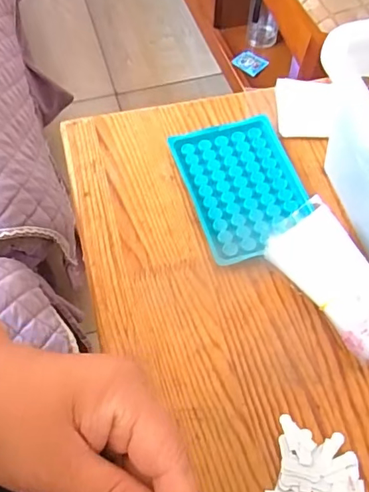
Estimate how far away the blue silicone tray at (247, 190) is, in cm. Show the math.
Edge pixels: (210, 126), (263, 256)
Real span ≈ 11.6 cm
Apparent span = √((263 − 210)² + (256 − 126)²) = 140 px
Focal length ≈ 470 px
Depth = focal length × real span ÷ apparent span = 470 × 11.6 ÷ 140 = 38.9 cm
